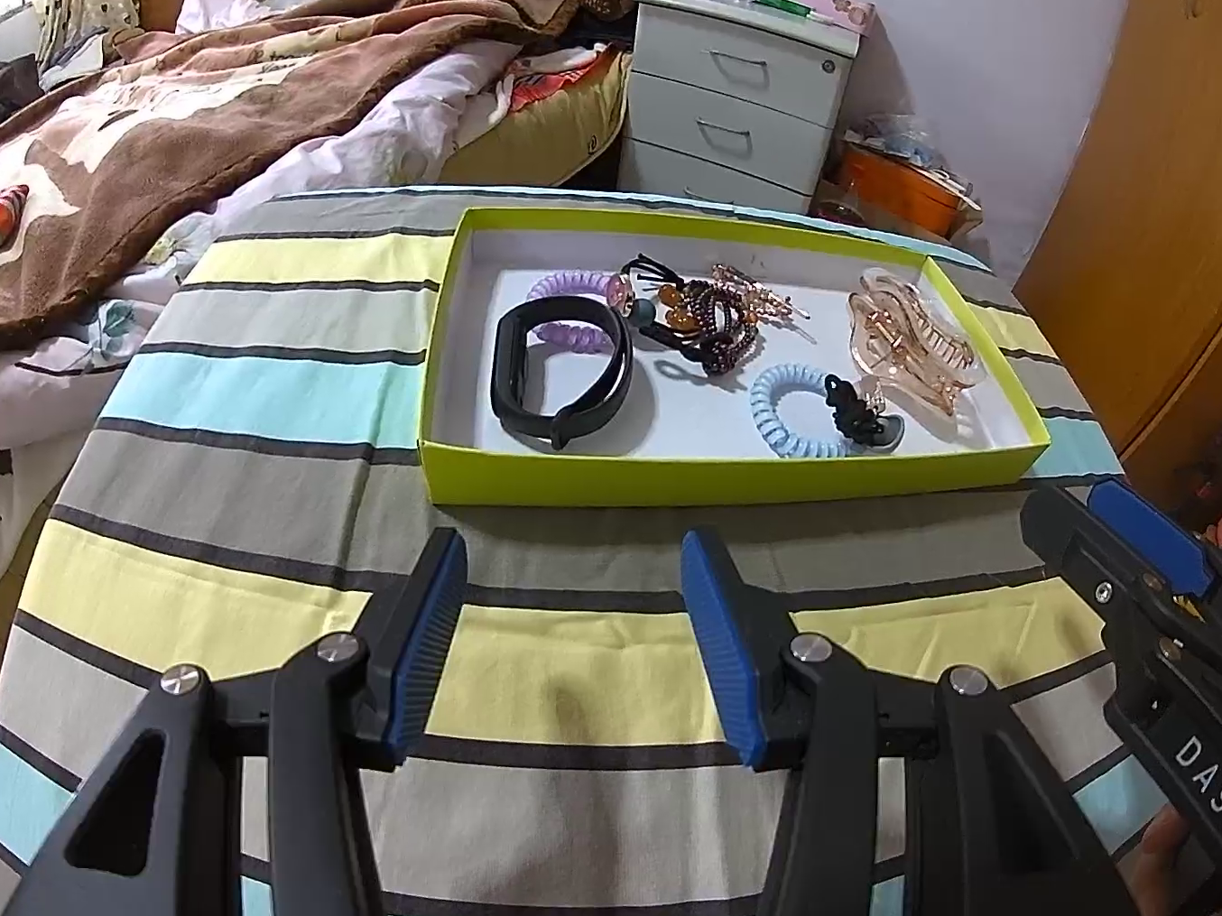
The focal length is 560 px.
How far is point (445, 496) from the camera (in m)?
0.185
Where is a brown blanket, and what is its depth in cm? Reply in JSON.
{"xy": [140, 112], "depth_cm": 57.9}
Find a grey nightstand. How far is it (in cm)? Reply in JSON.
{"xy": [737, 87], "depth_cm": 83.0}
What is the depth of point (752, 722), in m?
0.068
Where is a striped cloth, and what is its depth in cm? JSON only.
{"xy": [571, 800], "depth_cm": 12.6}
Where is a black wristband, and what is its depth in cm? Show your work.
Location: (602, 401)
Edge pixels: (493, 365), (630, 379)
Size in pixels = √((630 − 493)² + (379 − 365)²) = 138 px
True size ≈ 5.2 cm
Depth = focal length × true size ÷ size in pixels = 560 × 5.2 ÷ 138 = 21.1 cm
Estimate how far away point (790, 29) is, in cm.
71.5
